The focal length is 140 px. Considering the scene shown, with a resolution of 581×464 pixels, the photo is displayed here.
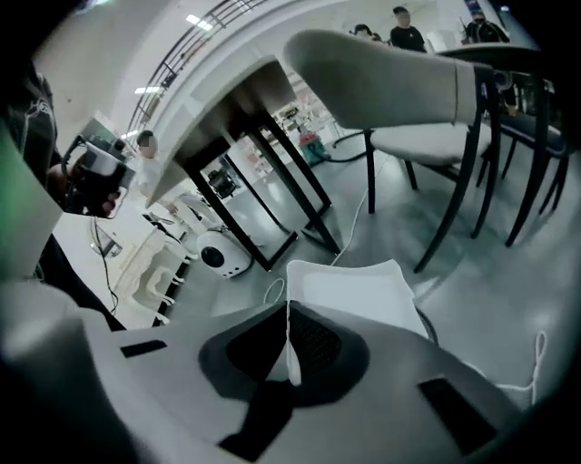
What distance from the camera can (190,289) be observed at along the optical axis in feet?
4.441

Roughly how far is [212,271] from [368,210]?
58.39 inches

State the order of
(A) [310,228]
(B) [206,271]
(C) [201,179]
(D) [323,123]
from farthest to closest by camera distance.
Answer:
(D) [323,123]
(B) [206,271]
(A) [310,228]
(C) [201,179]

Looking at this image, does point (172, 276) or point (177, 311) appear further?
point (172, 276)

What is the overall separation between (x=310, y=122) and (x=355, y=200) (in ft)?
9.065

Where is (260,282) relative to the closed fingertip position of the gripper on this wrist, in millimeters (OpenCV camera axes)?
(-175, 247, 740)

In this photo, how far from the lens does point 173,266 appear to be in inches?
68.23

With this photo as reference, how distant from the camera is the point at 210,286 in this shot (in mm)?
1148

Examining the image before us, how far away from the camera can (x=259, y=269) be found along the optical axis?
941 millimetres

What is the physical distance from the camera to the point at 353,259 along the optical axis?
2.035ft

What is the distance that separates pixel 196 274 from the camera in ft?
4.984

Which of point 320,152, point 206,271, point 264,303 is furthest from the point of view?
point 320,152

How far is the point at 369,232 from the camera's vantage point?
2.172ft

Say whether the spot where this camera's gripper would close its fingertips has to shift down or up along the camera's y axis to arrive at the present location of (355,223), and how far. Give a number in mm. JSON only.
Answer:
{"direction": "up", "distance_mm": 124}

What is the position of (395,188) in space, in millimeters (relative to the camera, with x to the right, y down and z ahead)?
(691, -311, 743)

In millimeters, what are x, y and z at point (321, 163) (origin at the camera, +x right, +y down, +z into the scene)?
(430, -958, 1683)

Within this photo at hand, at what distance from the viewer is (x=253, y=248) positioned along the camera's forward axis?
766mm

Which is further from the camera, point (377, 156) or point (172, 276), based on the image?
point (172, 276)

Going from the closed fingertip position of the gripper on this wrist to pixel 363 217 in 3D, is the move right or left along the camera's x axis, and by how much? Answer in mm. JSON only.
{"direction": "right", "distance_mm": 441}

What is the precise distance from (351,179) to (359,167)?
0.226m

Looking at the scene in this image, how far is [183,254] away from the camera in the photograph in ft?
6.293

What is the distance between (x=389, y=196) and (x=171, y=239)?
2.379 m

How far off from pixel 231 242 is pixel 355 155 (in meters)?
1.553

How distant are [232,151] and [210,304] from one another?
2.696 metres

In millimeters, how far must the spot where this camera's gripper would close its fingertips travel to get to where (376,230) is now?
714

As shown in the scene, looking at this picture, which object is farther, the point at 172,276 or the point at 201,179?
the point at 172,276

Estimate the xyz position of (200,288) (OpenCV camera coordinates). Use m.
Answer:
(-0.922, 0.551, 1.230)
